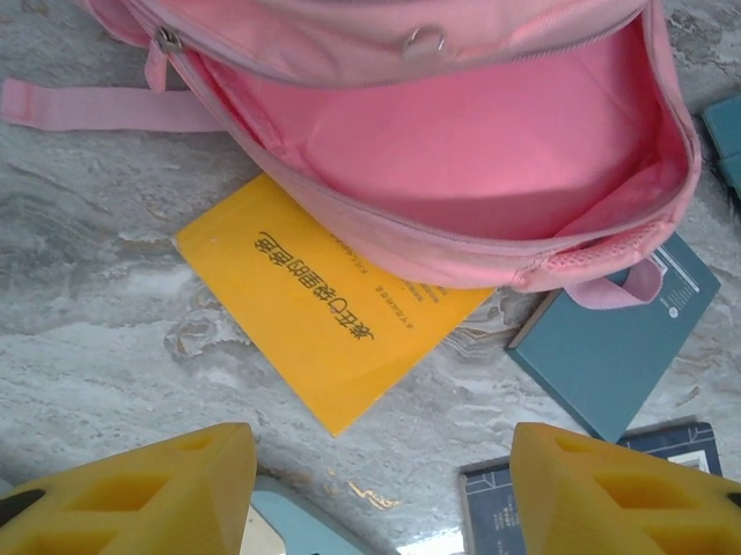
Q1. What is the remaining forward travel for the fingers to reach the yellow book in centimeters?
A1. 15.0 centimetres.

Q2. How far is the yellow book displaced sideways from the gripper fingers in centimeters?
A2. Left: 3.4 centimetres.

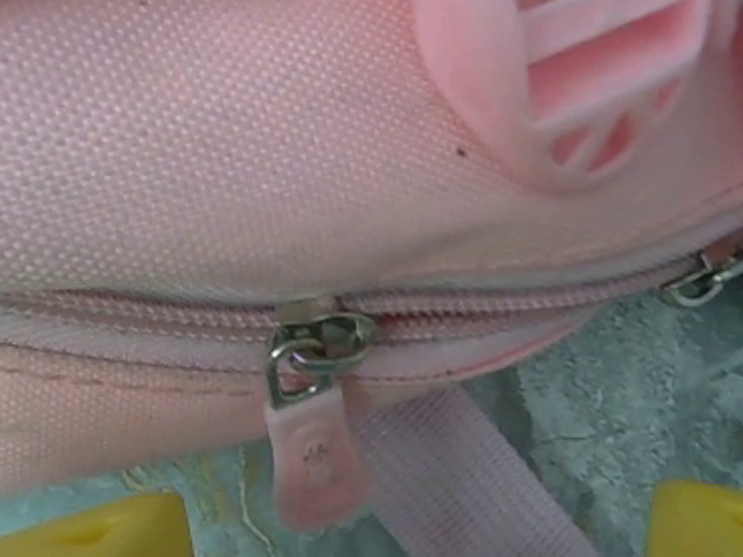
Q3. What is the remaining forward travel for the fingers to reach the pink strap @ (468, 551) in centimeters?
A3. 3.7 centimetres.

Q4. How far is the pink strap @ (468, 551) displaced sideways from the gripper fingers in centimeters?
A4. Right: 1.0 centimetres.

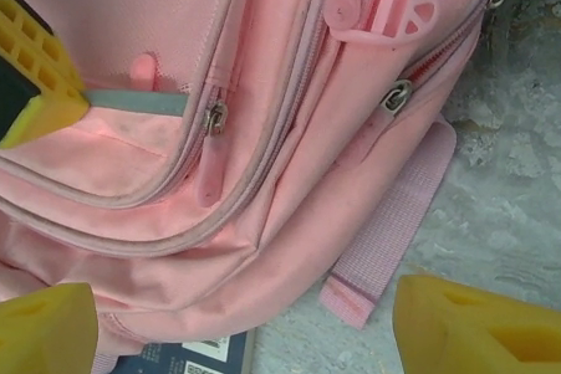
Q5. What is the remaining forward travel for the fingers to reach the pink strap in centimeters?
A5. 12.2 centimetres.

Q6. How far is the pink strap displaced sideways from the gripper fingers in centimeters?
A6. Right: 7.1 centimetres.

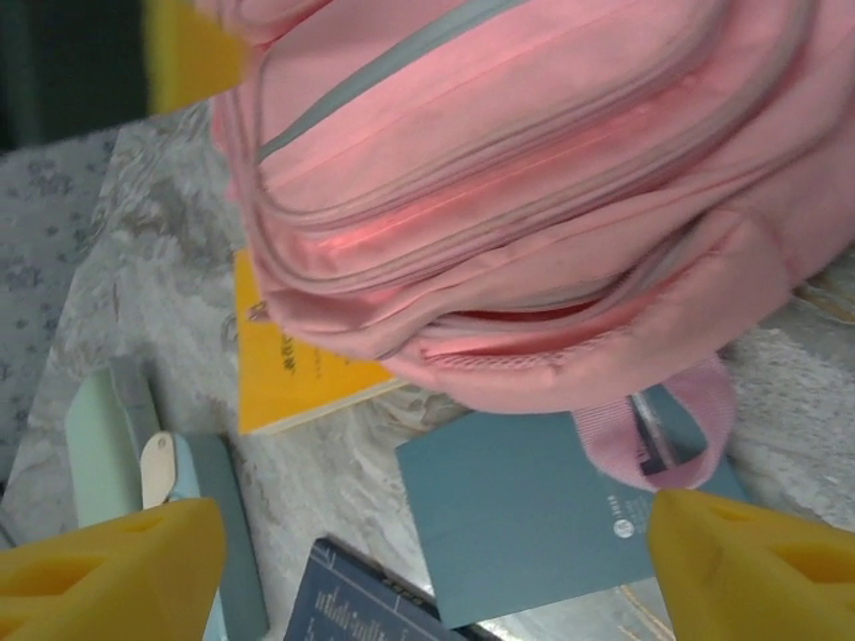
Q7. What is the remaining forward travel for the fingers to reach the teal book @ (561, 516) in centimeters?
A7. 9.8 centimetres.

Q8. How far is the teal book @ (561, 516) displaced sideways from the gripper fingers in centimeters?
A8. Right: 5.6 centimetres.

